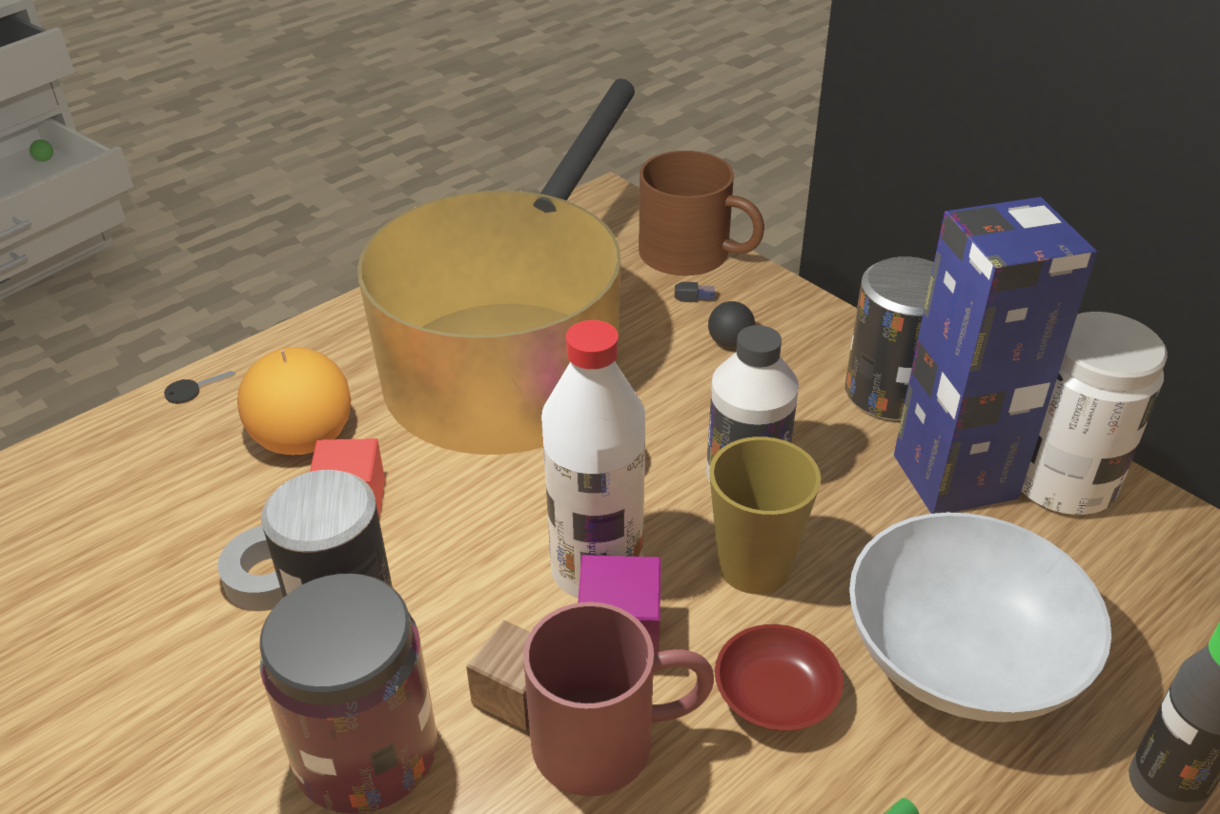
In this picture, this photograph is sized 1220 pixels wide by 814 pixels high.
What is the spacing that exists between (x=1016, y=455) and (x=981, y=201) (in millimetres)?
578

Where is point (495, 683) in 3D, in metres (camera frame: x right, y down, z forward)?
(-0.068, 0.164, 0.690)

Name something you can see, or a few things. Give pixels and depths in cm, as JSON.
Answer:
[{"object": "pot", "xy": [490, 290], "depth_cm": 102.2}, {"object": "bottle", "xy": [593, 457], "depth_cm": 69.5}]

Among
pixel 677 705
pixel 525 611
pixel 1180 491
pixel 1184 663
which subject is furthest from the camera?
pixel 1180 491

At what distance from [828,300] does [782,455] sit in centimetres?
30.6

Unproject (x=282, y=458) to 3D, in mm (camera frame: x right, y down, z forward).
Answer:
(-250, 40, 889)

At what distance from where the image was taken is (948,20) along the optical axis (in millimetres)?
1240

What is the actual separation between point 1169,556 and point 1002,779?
0.235 m

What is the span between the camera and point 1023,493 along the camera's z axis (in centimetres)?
85.7

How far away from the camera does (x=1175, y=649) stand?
2.458 feet

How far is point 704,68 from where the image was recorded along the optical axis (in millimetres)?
2939

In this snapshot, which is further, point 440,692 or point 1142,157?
point 1142,157

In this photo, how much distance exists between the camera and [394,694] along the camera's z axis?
2.005ft

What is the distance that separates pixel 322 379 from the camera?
2.808 feet

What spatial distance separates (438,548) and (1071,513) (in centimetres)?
45.0

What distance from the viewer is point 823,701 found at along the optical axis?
28.00 inches

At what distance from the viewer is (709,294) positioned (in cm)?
103.1

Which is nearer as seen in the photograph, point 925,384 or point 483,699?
point 483,699
